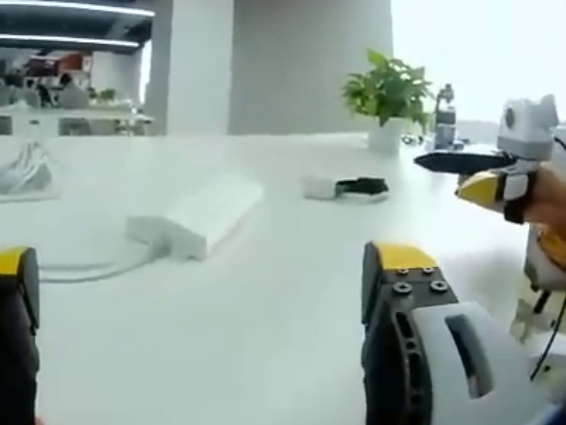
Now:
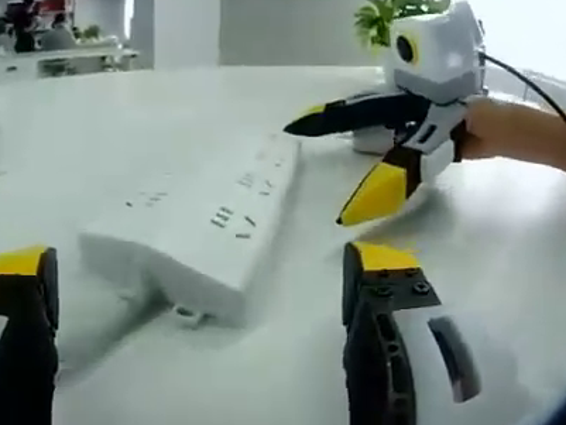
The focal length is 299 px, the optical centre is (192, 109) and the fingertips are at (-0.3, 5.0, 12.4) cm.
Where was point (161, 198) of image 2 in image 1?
[185, 215]
